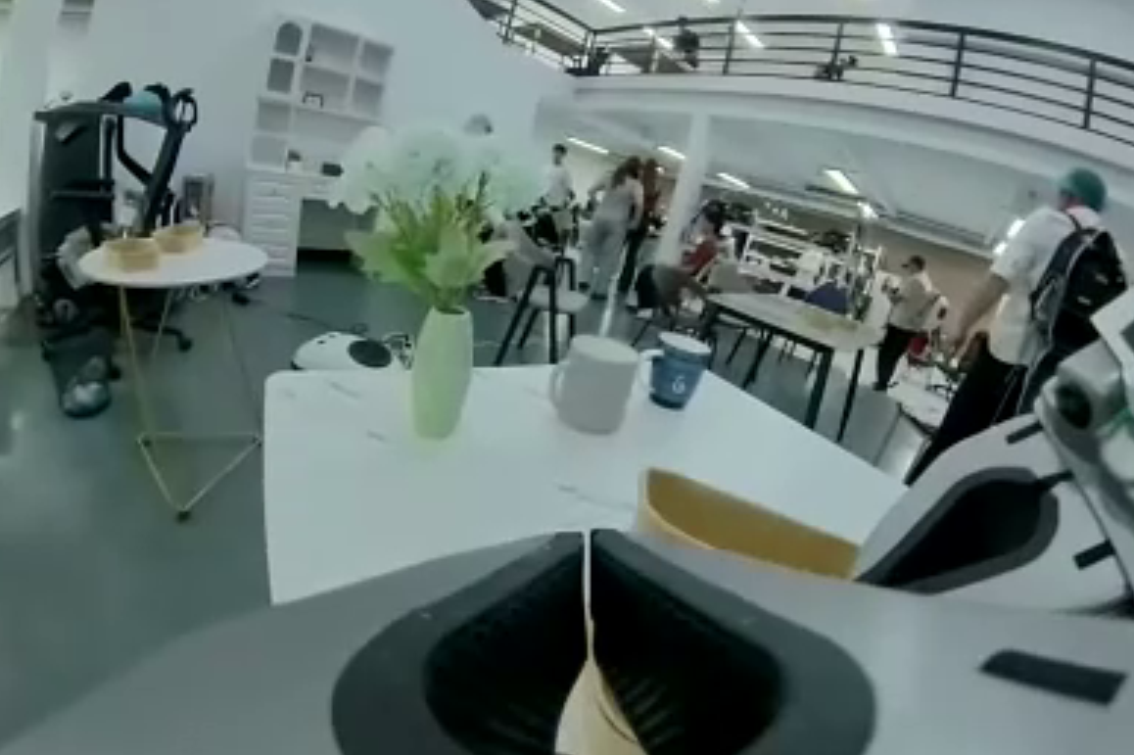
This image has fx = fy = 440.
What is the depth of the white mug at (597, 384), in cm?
50.4
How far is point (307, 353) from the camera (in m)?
1.52
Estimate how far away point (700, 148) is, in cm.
472.9
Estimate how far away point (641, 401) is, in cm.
61.7
